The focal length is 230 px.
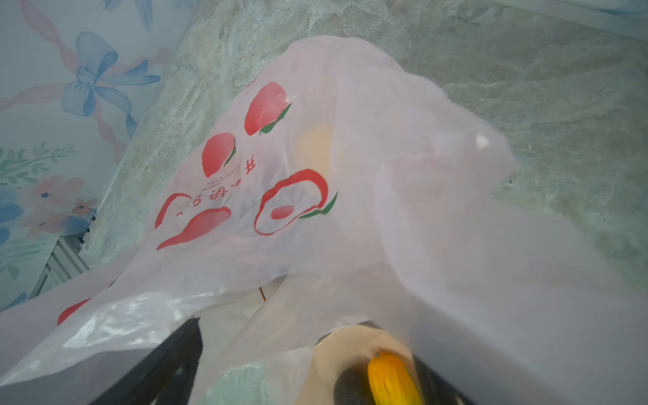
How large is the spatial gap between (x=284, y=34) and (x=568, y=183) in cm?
43.4

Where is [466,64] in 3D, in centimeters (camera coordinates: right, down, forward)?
(20.9, -16.8, 29.6)

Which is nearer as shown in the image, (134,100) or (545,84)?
(545,84)

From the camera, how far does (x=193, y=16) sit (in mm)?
458

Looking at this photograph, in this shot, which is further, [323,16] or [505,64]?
[323,16]

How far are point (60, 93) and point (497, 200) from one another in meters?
0.709

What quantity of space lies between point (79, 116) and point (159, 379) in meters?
0.589

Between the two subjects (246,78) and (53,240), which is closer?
(246,78)

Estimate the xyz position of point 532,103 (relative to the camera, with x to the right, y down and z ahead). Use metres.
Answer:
(0.270, -0.110, 0.271)

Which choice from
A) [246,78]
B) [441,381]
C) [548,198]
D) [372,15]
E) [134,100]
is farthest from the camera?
[134,100]

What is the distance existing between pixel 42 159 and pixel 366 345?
64.0 cm

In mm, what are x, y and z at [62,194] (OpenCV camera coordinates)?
(-520, -17, 485)

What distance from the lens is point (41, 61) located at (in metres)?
0.373

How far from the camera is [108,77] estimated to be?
17.87 inches

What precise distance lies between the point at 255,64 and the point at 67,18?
311 millimetres

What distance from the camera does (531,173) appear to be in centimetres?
26.5

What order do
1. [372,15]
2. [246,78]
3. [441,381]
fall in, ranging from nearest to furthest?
[441,381] < [372,15] < [246,78]

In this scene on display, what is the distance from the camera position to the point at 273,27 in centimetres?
39.5

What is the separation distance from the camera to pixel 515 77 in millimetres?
278

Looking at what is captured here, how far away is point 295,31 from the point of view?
0.381m

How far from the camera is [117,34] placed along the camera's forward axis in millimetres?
436

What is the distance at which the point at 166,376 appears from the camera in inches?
2.87

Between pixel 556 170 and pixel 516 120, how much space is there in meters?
0.067
